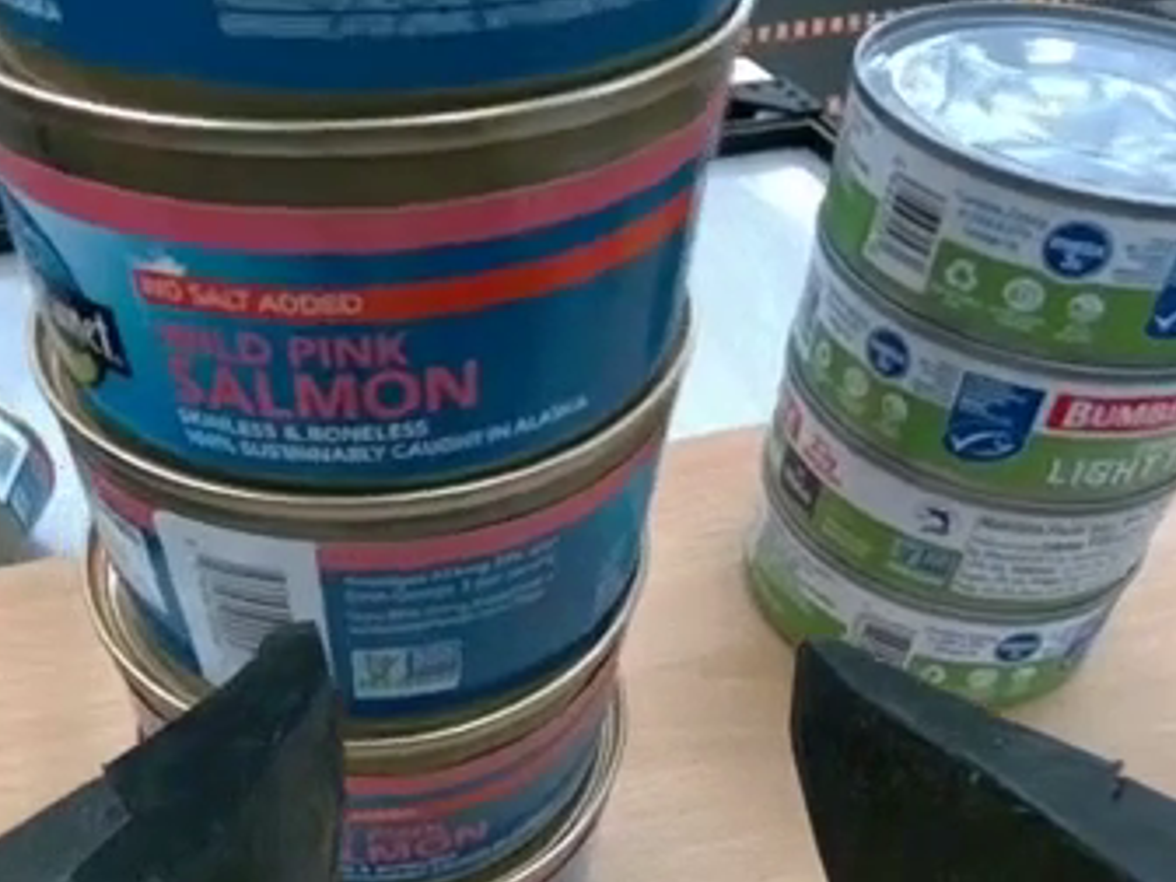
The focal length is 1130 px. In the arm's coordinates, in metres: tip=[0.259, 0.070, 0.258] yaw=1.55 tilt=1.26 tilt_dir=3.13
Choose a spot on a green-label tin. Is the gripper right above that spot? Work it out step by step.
Green-label tin: pixel (1027, 428)
Where the gripper would land: below the picture
Offset right in the picture ≈ 0.086 m
Offset up in the picture ≈ 0.088 m
Picture right, in the arm's axes = (cos(yaw), sin(yaw)) = (cos(1.55), sin(1.55)) = (0.021, 1.000)
Picture up, in the arm's axes = (-sin(yaw), cos(yaw)) = (-1.000, 0.021)
Move = offset right · picture right + offset up · picture up = 0.086 · (0.021, 1.000) + 0.088 · (-1.000, 0.021) = (-0.086, 0.088) m
Target = tip + move = (0.259, 0.070) + (-0.086, 0.088) = (0.173, 0.158) m
Length of the move = √((-0.086)² + 0.088²) = 0.123 m
Lined up (within 0.02 m)? 0.123 ≥ 0.02, so no
